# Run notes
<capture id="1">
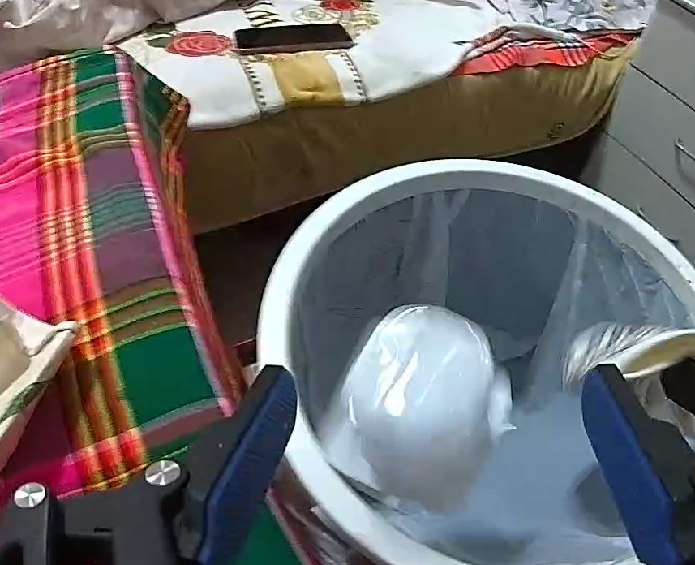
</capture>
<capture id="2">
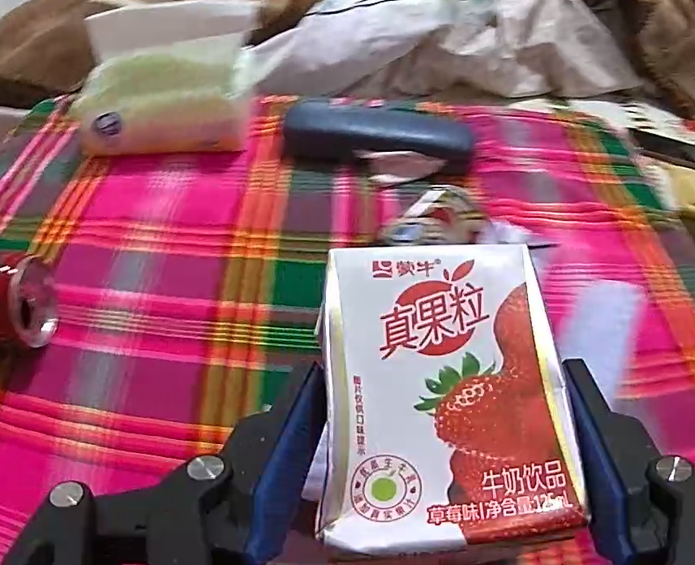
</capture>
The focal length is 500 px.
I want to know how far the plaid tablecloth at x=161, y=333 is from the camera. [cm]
24.8 cm
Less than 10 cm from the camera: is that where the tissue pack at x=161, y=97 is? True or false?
false
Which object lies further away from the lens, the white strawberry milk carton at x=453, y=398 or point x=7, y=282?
point x=7, y=282
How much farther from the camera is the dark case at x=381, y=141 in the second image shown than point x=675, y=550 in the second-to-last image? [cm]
28.0 cm
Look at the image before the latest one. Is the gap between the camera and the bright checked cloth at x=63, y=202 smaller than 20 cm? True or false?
false
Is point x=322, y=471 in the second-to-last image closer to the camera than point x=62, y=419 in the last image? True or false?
true
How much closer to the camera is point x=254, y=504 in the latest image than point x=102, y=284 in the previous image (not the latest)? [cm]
13.9 cm
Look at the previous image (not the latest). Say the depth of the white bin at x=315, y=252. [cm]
23.2 cm
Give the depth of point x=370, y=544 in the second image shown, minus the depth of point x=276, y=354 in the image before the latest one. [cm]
-11.3 cm
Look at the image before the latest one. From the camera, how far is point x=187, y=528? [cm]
7.4 cm
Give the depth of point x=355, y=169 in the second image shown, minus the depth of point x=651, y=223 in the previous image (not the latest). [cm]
-38.5 cm
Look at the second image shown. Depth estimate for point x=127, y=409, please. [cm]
21.8 cm
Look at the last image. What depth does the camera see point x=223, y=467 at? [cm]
8.1 cm
